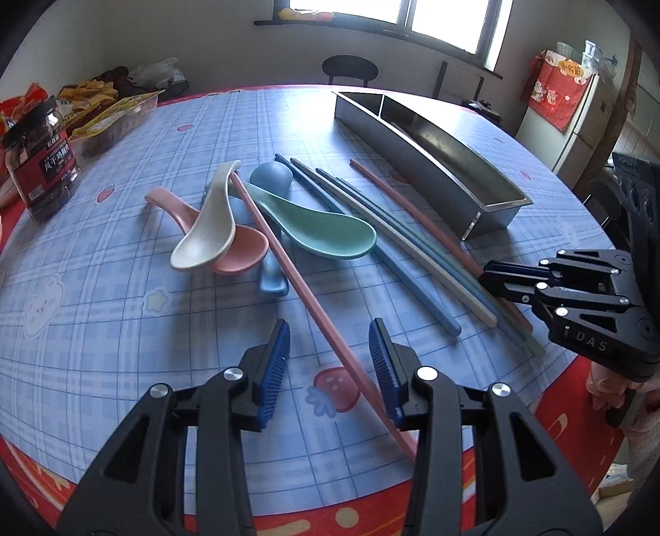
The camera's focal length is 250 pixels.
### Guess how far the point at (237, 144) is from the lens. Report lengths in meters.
0.254 m

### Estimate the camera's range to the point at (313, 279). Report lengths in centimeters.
15.4 cm

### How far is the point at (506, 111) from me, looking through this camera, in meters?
1.312 m

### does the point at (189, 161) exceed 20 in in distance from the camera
no

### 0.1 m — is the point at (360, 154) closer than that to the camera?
no

